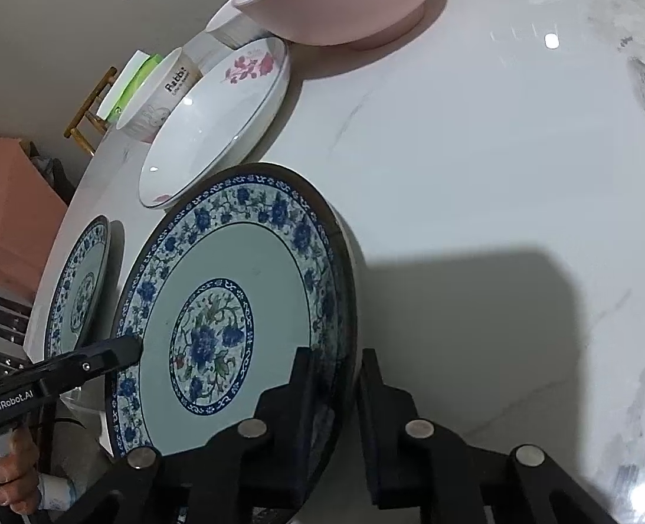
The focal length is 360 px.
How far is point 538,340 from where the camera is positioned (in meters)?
0.100

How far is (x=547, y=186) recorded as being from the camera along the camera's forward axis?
0.116 metres

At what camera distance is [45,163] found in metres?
1.861

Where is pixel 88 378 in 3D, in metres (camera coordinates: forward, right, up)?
(0.178, -0.142, -0.070)

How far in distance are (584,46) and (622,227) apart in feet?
0.348

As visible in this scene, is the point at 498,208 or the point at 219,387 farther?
the point at 219,387

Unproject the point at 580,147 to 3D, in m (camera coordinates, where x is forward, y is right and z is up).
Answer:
(0.111, 0.102, 0.045)

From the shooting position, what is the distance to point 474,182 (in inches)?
5.33

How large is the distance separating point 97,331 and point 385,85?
321 millimetres

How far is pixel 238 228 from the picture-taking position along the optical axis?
18.9 centimetres

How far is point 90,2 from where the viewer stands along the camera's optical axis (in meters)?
0.963

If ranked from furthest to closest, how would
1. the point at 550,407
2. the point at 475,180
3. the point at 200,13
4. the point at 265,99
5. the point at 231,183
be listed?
the point at 200,13 > the point at 265,99 > the point at 231,183 > the point at 475,180 > the point at 550,407

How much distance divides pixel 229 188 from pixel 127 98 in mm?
450

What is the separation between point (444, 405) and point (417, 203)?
8.2 centimetres

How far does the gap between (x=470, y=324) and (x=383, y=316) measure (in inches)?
1.36

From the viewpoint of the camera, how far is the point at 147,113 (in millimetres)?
307

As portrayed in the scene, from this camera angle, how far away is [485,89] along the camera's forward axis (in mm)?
150

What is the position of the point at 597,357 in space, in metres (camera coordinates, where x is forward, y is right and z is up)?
(0.085, 0.084, -0.030)

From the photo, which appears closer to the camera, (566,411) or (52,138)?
(566,411)

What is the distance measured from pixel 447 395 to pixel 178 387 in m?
0.143

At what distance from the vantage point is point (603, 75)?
0.112 metres

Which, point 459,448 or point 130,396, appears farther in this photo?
point 130,396

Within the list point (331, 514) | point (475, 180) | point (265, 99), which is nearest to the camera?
point (331, 514)
